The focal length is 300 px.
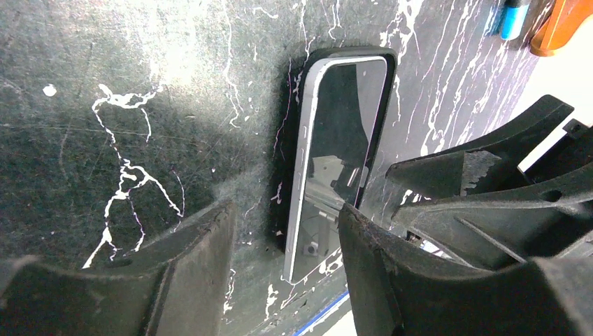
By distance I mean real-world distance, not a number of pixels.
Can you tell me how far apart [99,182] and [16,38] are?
0.05 metres

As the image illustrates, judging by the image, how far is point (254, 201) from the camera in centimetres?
17.6

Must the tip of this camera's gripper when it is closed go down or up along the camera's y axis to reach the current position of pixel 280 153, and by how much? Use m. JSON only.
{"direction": "up", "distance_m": 0.028}

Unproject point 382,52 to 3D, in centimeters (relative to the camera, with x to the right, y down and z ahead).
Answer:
(5.3, -6.8, 17.2)

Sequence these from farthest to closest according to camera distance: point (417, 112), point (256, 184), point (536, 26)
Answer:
point (536, 26)
point (417, 112)
point (256, 184)

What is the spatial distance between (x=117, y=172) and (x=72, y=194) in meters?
0.02

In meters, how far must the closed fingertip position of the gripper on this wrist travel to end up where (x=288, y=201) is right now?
0.05

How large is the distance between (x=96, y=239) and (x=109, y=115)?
2.06 inches

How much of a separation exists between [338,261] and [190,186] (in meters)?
0.21

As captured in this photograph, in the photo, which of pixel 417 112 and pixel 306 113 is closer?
pixel 306 113

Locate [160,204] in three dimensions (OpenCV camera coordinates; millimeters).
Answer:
(-58, 15, 134)

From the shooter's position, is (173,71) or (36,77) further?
(173,71)

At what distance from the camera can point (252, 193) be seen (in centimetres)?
17.3

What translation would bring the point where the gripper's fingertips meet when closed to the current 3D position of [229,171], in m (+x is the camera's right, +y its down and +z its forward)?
(-0.029, -0.017, 0.003)

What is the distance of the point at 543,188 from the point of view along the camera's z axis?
15.9cm

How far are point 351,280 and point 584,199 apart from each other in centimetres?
12.6

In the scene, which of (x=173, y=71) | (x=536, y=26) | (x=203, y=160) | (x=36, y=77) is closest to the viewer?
(x=36, y=77)

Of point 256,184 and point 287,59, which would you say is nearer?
point 287,59

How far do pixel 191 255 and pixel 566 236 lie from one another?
7.50 inches

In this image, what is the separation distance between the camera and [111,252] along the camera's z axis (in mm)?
128

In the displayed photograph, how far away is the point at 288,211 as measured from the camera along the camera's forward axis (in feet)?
0.67

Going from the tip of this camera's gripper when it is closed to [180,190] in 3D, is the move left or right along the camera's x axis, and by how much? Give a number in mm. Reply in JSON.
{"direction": "left", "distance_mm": 48}

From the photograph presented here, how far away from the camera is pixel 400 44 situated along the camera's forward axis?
0.21 meters

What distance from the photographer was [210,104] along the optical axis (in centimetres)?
12.9

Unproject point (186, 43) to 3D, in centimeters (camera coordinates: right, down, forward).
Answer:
(-3.8, -4.7, 11.0)

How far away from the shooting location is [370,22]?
17.5 cm

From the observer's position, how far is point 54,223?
10.7 centimetres
